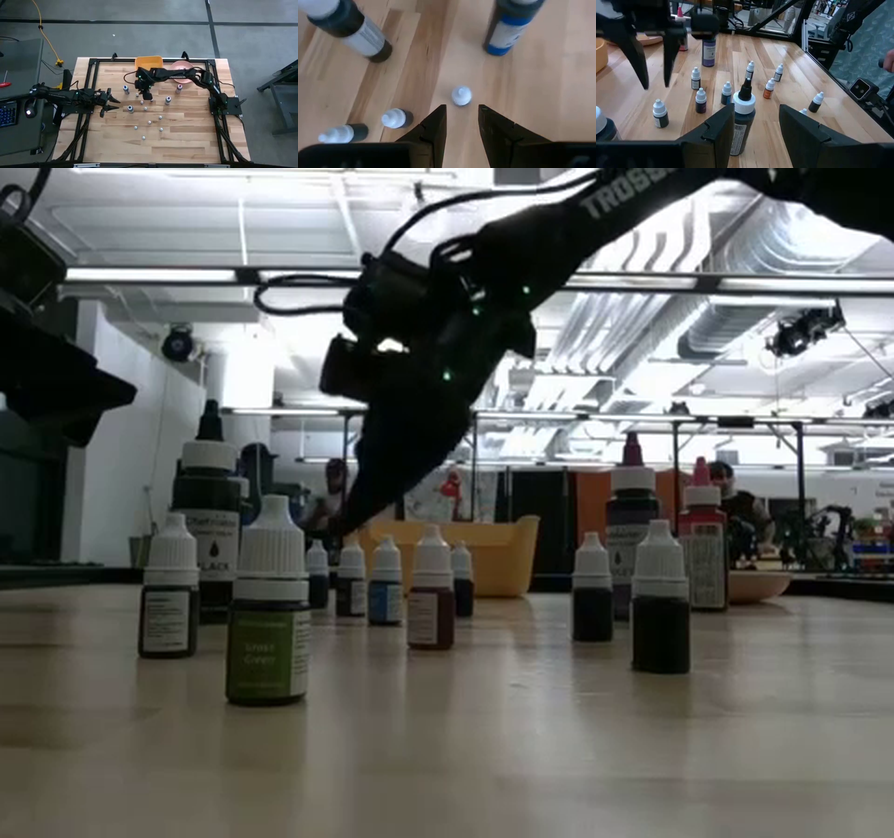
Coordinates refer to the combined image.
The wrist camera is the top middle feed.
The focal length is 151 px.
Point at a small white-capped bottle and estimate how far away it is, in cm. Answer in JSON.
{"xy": [461, 95], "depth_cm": 12.6}
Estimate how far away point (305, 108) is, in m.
0.174
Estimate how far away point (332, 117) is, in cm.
17.0
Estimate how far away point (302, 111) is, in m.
0.174
